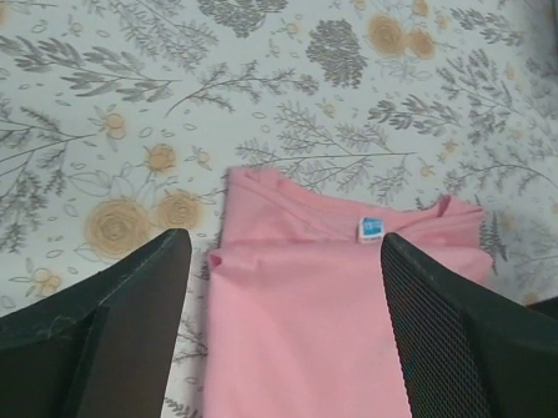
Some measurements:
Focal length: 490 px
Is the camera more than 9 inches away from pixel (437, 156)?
yes
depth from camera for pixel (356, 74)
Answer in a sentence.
Pixel (356, 74) has a depth from the camera of 16.3 inches.
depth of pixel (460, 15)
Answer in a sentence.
From the lens, pixel (460, 15) is about 18.9 inches away.
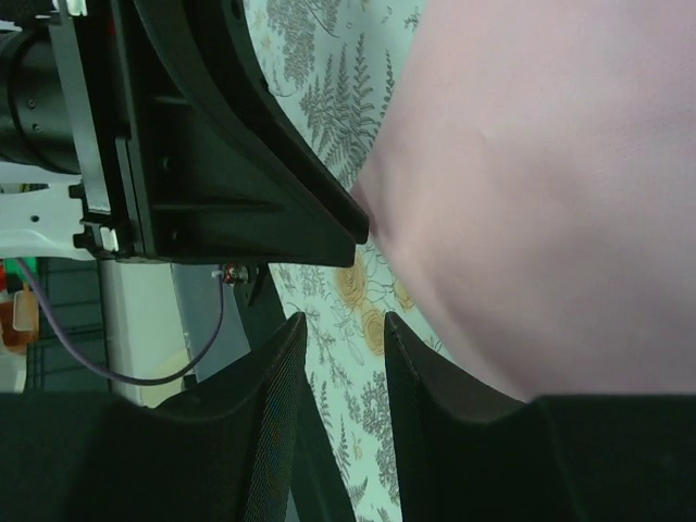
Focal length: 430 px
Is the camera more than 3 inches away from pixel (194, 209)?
yes
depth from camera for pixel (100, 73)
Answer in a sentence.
Pixel (100, 73) has a depth from the camera of 5.7 inches.
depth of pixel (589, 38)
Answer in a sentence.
From the lens, pixel (589, 38) is about 5.1 inches away.
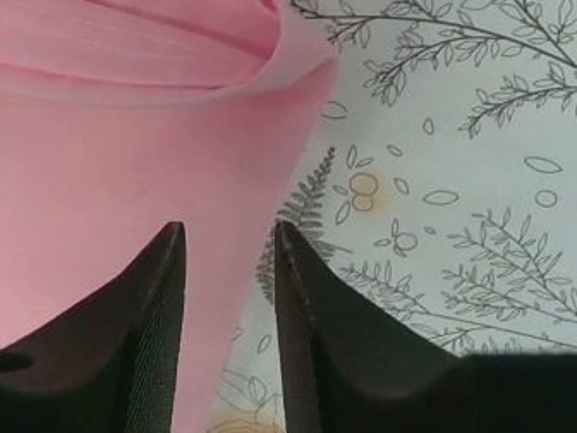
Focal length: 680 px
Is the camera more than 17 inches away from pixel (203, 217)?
no
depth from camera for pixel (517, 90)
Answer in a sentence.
Pixel (517, 90) has a depth from the camera of 8.0 inches.
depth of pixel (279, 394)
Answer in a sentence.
From the lens, pixel (279, 394) is about 10.1 inches away.
